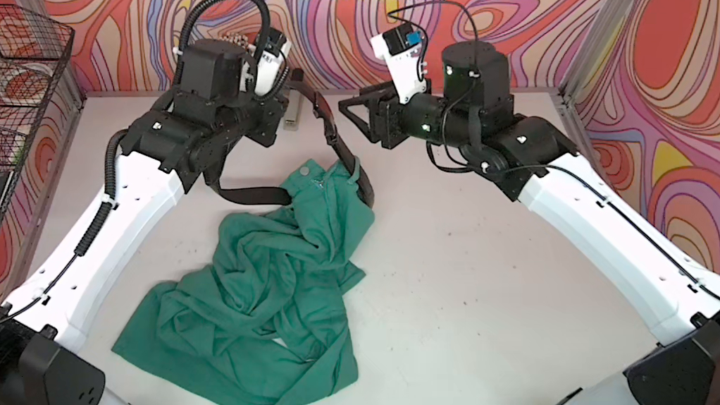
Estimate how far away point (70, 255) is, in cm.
45.2
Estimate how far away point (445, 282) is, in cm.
92.6
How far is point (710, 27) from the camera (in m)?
0.842
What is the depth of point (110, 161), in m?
0.498
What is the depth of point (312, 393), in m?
0.776
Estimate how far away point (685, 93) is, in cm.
89.5
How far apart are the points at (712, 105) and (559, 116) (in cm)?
38.2
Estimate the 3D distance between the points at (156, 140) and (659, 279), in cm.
47.6
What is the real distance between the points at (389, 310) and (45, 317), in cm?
61.6
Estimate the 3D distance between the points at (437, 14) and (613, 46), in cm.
38.7
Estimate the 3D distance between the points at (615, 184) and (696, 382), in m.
0.788
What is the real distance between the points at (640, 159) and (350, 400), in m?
0.727
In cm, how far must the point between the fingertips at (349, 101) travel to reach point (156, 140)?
30.6
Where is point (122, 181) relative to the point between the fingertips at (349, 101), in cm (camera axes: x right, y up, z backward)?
-24.0, -9.5, 23.9
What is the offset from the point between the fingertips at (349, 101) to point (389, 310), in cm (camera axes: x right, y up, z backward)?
8.4, -34.8, -16.4
